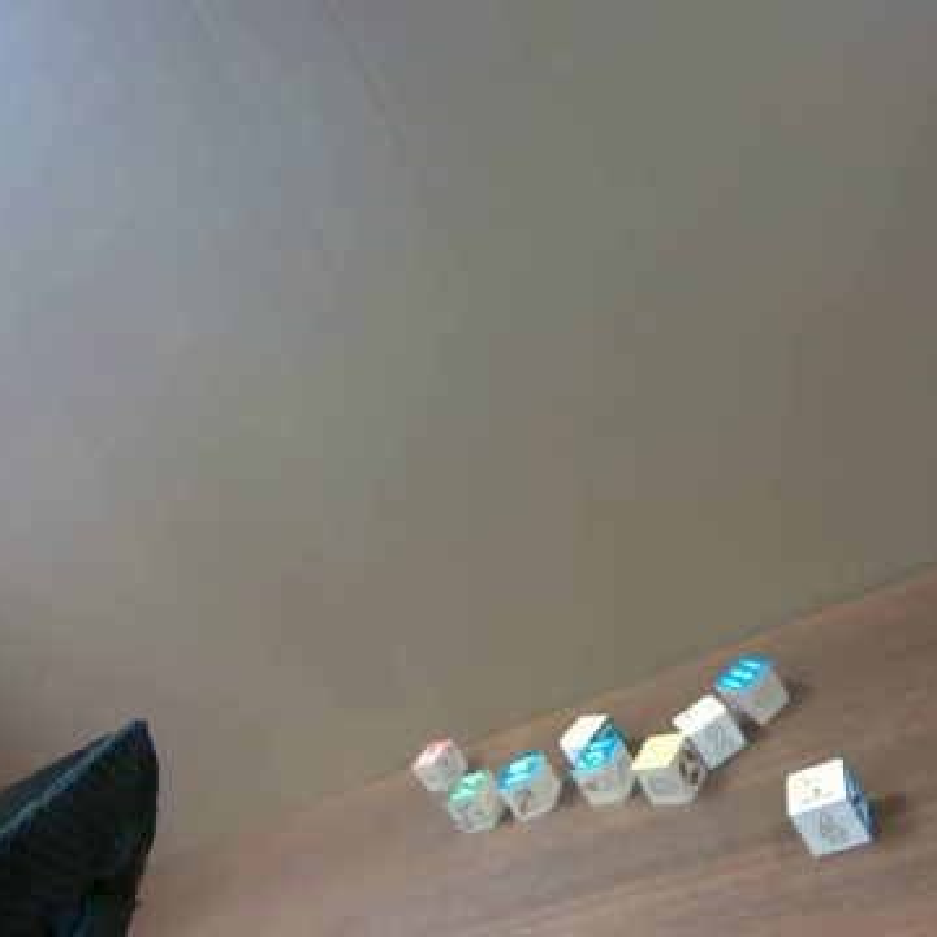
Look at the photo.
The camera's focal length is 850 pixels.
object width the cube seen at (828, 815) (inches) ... 1.5
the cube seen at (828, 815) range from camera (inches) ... 16.0
